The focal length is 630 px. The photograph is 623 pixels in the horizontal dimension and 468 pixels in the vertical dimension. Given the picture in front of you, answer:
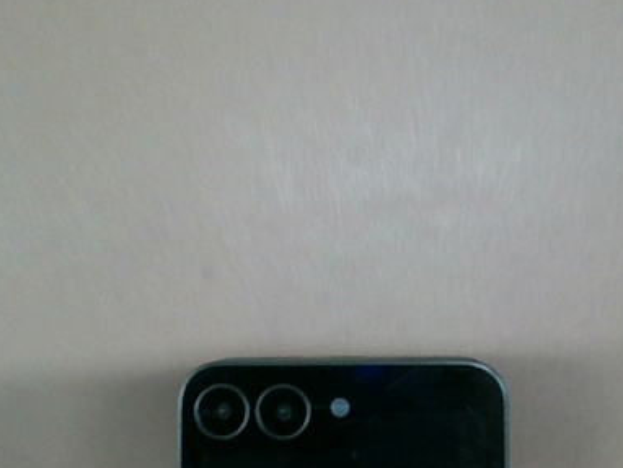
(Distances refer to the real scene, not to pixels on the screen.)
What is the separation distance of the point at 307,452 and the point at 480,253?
65 millimetres

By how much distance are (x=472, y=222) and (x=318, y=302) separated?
43 millimetres

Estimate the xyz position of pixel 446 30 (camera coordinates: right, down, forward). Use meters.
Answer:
(0.034, -0.051, 0.161)

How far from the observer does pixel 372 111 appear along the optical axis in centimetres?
16.1

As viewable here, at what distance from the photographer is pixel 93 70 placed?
168mm

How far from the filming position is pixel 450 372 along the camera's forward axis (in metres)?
0.13

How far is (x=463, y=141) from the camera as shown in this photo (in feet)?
0.52

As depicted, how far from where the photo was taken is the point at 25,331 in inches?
6.45

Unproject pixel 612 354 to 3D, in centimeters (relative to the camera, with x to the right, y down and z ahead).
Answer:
(7.6, 3.0, 15.0)

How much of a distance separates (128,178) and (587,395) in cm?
12.8

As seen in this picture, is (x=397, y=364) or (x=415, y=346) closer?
(x=397, y=364)

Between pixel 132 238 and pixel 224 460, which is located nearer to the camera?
pixel 224 460

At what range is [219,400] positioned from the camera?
0.13 m

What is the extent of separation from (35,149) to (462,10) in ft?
0.37

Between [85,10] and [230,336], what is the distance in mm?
88

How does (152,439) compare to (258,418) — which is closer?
(258,418)

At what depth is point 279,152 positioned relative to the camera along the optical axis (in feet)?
0.53

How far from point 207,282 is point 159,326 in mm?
16

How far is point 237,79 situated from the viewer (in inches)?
6.49

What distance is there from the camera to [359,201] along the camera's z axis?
160 mm

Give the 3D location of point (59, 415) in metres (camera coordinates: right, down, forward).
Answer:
(-0.062, 0.045, 0.161)
